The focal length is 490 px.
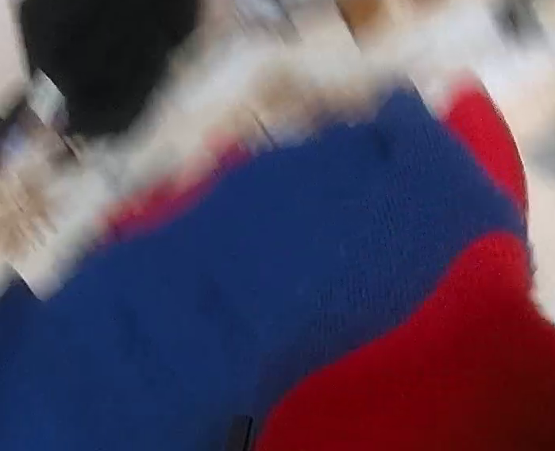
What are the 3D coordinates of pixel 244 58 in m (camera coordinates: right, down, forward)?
(-0.032, -0.160, 0.447)

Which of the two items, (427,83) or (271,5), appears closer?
(427,83)

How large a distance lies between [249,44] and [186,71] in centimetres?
9.5

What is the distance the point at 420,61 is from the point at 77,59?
0.436 metres

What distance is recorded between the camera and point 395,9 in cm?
34.0

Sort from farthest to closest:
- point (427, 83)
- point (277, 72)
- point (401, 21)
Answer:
point (277, 72), point (401, 21), point (427, 83)

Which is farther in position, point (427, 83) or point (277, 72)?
point (277, 72)

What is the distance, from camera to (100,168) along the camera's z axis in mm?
497

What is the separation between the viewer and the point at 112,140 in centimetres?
52.3

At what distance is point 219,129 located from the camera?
0.387m

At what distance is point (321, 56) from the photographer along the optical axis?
35.9 centimetres

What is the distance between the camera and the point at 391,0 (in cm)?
34.9

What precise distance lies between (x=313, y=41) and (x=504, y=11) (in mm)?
160

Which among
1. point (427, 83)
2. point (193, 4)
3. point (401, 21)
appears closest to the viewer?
point (427, 83)

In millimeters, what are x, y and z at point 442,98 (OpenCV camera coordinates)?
(88, -71, 249)

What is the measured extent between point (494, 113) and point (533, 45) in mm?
66

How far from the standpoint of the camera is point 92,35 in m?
0.529

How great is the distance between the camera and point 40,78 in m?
0.772

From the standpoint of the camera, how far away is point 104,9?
0.522 m

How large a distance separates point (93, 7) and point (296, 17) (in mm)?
283

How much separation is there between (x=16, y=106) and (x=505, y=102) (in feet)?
3.054

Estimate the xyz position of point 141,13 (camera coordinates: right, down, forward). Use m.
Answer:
(-0.157, -0.251, 0.518)

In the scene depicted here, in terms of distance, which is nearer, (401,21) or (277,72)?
(401,21)
